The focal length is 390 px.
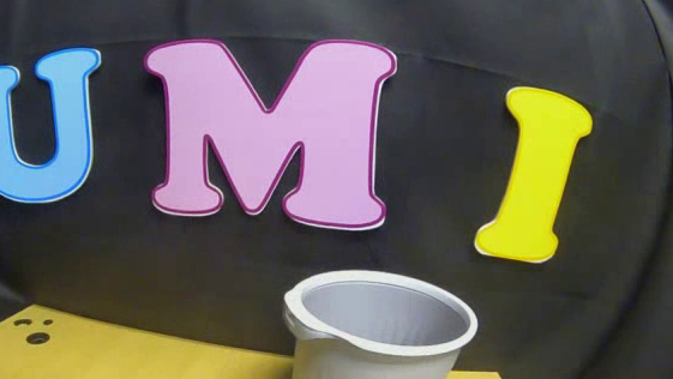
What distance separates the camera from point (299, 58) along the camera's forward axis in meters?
0.500

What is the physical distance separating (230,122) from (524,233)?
1.616 feet

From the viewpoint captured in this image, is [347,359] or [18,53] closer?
[347,359]

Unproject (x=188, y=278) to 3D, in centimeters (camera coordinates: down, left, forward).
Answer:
(17.3, 24.9, 60.2)

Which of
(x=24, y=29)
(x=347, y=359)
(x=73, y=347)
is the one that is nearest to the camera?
(x=347, y=359)

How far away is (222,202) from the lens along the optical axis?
1.829 feet

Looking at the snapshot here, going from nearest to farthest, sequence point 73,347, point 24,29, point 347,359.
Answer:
point 347,359 < point 24,29 < point 73,347

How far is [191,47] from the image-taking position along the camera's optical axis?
1.594 ft

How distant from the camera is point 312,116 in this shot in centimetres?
52.3

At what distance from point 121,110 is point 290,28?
0.290 meters

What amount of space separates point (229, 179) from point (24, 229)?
447 mm

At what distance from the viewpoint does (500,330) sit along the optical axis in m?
0.629

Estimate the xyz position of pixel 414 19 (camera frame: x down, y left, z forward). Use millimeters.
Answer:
(-272, -133, 497)

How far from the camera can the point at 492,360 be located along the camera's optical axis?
645 mm

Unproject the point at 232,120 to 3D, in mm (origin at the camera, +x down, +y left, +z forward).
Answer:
(-112, 140, 521)

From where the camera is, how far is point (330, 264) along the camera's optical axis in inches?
23.46

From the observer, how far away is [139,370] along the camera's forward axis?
541mm

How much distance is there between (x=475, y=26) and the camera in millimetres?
502

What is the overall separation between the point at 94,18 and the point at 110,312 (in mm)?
637

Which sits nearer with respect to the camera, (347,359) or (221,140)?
(347,359)

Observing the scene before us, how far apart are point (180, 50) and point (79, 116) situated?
0.206 m

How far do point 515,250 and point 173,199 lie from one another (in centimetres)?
55.8

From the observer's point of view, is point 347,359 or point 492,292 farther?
point 492,292
